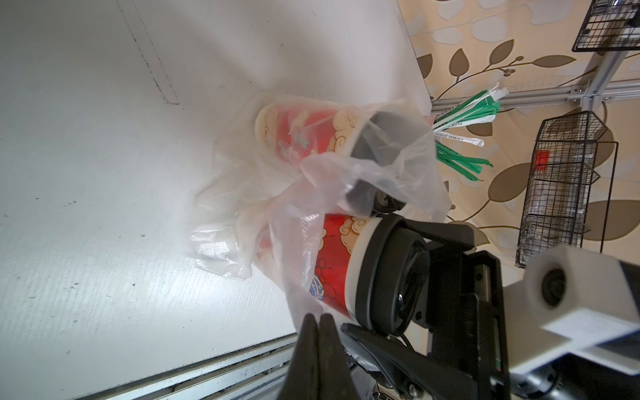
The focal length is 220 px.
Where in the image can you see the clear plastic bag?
(225, 246)

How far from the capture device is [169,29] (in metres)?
0.202

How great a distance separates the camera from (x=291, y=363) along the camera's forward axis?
0.068 meters

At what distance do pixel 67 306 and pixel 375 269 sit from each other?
24.4 cm

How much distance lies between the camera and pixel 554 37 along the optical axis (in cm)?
52.7

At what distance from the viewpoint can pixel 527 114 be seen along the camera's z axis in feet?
2.322

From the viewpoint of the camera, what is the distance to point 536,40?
1.791 feet

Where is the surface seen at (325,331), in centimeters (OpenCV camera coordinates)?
(0.2, 4.5, 8.1)

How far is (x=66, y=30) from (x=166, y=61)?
2.40 inches

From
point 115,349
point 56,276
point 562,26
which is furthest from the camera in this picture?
point 562,26

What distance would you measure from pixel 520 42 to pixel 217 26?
2.386ft

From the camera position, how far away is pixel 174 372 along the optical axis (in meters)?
0.247

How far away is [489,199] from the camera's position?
2.364 ft

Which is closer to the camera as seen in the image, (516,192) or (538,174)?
(538,174)

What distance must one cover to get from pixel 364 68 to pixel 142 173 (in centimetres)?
42.3

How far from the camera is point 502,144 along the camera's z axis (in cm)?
73.2

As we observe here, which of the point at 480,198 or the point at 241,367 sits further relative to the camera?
the point at 480,198

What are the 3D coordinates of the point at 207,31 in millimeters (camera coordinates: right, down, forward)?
(-114, -159, 225)
